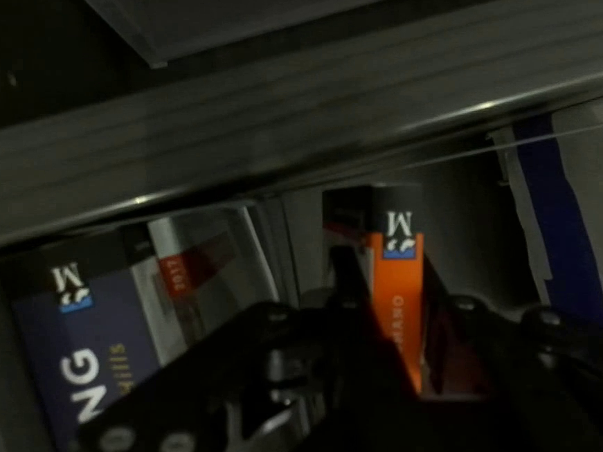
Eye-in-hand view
Which object has the greater depth, the purple book at (85,313) or the red label at (178,271)? red label
Depth of the surface at (131,231) from the viewer? I need it in millimeters. 140
From where this photo was taken, how far away is the surface at (81,129)? I need it in millimeters. 118
Distance of the surface at (228,397) from the lens? I need it in millimeters. 96
Find the real distance, not the image one, between the surface at (156,126) and the surface at (228,397). I need it in millimeters. 64
Judging from the image, how far is the purple book at (85,313) from the surface at (42,124)? I need it in millimeters. 50
